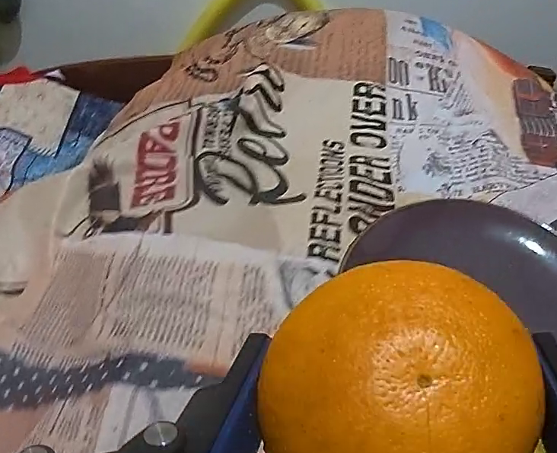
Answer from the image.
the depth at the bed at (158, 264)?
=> 30.5 cm
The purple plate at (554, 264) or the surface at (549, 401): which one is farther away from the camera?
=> The purple plate at (554, 264)
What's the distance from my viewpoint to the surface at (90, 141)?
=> 83.7 cm
